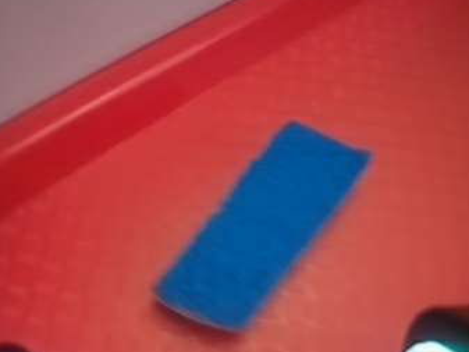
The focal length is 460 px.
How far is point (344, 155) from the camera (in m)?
0.16
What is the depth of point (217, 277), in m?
0.14
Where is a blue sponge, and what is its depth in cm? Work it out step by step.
Location: (294, 187)
Opposite edges: (228, 198), (299, 254)
Span in pixels = √((299 - 228)² + (254 - 198)²) = 90 px
Actual span ≈ 2.9 cm
Distance from the camera = focal length · actual span / span in pixels = 460 · 2.9 / 90 = 14.8 cm
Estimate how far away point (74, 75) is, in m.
0.15
